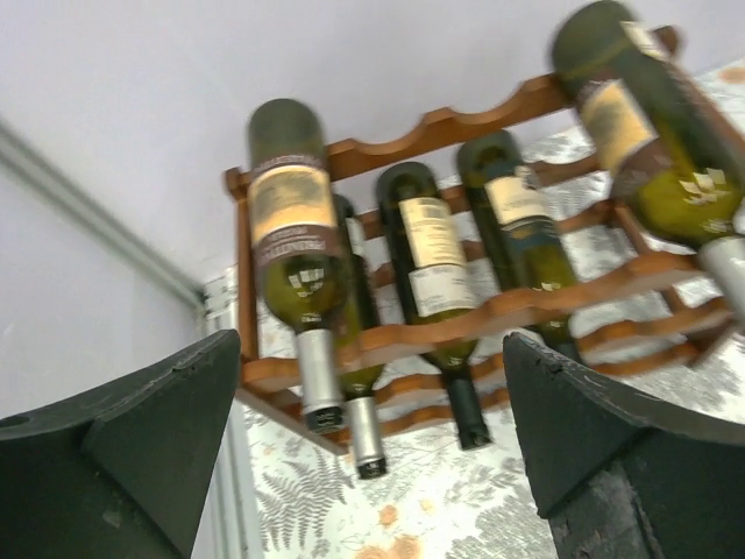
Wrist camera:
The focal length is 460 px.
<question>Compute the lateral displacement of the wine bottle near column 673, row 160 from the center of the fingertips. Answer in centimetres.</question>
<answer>right by 20.1 centimetres</answer>
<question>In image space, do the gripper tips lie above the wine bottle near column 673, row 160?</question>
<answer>no</answer>
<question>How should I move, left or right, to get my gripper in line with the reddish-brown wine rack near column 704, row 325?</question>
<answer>right</answer>
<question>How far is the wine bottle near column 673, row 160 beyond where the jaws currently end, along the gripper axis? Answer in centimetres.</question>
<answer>about 17.7 centimetres</answer>
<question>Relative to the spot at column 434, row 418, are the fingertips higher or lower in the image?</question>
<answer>higher</answer>
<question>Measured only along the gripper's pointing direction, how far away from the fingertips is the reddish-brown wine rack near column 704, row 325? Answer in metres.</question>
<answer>about 0.153 metres</answer>
